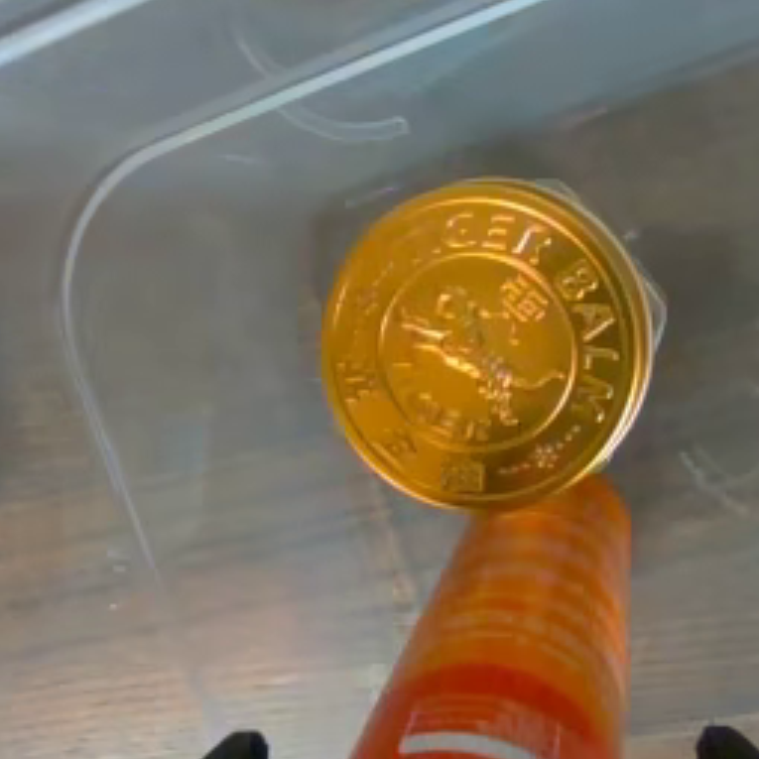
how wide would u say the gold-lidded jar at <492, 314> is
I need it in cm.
4.1 centimeters
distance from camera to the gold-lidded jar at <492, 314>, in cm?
11.7 centimeters
